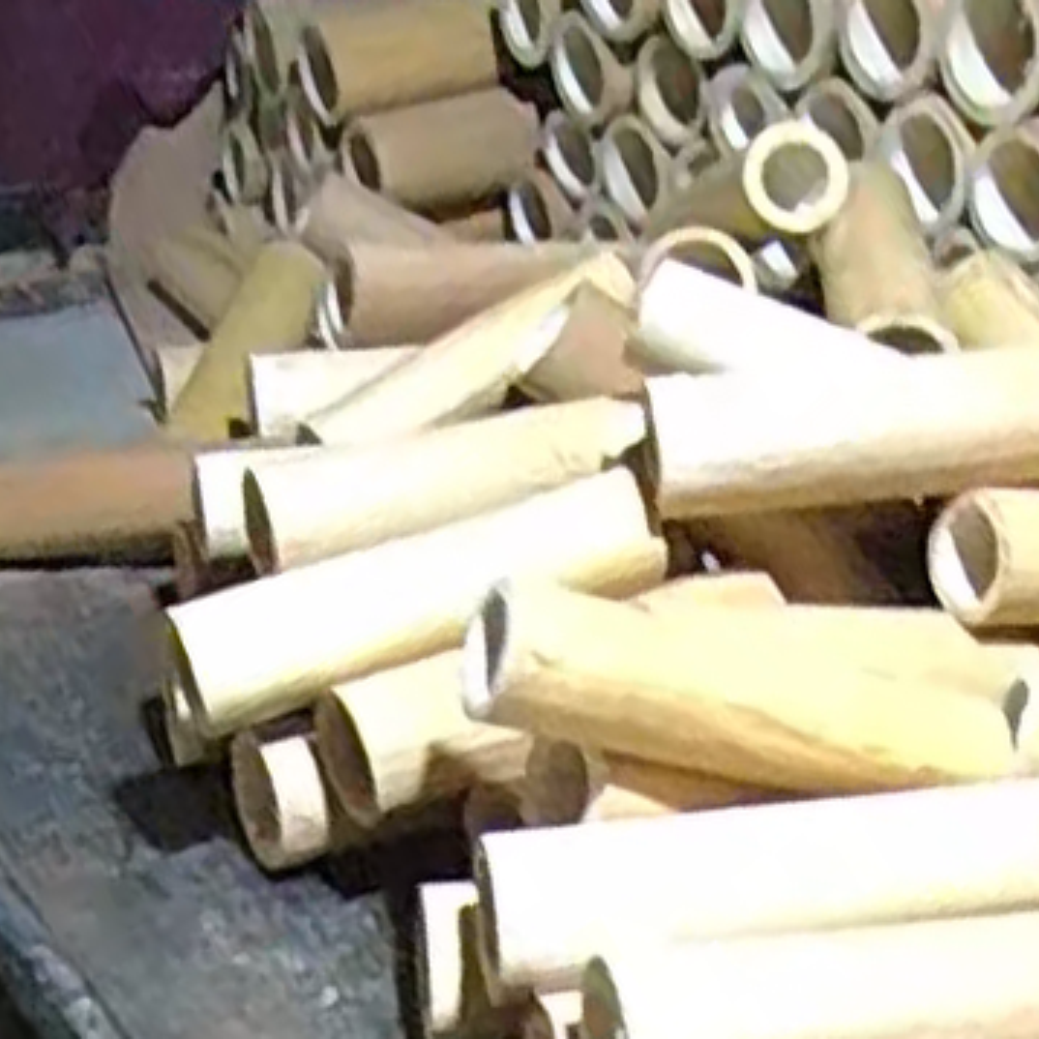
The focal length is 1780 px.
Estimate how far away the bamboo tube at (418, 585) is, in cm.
64.1
